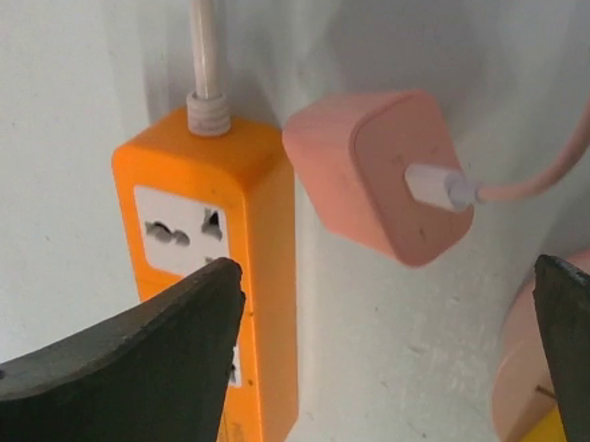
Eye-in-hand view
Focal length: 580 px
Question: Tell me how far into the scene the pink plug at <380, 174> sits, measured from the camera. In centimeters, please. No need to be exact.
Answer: 14 centimeters

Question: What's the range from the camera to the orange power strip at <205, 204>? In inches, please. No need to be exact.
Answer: 7 inches

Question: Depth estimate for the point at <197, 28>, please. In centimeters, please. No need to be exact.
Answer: 18 centimeters

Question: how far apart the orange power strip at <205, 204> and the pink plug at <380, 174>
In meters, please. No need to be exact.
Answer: 0.07 meters

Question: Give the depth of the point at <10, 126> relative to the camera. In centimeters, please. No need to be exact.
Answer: 26 centimeters

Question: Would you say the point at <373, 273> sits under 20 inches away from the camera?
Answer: yes

